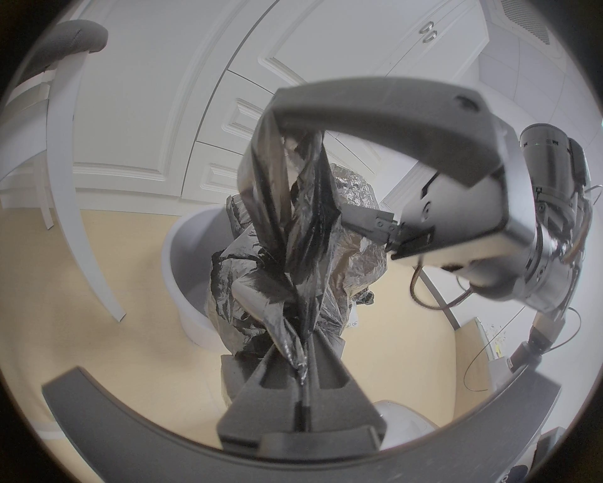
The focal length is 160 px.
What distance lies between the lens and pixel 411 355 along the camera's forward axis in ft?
2.133

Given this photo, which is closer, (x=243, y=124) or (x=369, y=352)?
(x=243, y=124)

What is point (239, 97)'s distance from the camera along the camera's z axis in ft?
0.937

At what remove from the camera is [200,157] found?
358mm

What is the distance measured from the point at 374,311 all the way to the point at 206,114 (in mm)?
968

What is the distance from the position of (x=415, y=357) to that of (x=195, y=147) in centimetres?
127.9

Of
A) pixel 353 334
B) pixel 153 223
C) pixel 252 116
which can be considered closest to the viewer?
pixel 252 116

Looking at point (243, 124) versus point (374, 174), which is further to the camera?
point (374, 174)

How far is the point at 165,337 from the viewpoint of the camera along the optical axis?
24.6 cm

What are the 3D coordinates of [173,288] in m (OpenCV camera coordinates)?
(-0.132, 0.048, 0.139)

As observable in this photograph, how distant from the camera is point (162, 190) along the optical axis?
1.190 ft

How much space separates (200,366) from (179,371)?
1.78 inches

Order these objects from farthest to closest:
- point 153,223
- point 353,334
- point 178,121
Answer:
point 353,334, point 153,223, point 178,121

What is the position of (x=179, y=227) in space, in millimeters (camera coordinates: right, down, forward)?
(-161, -20, 186)

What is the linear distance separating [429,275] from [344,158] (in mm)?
2037

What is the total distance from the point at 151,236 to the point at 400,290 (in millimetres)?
1435

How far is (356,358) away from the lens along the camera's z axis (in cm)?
47.5

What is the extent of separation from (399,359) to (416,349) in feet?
0.852

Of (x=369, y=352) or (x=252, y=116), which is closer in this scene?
(x=252, y=116)

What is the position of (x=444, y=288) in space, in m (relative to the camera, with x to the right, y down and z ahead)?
(1.808, 0.586, 1.594)

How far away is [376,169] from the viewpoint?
73.9 cm

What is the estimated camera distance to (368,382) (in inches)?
16.46

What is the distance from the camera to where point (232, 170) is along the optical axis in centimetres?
43.6
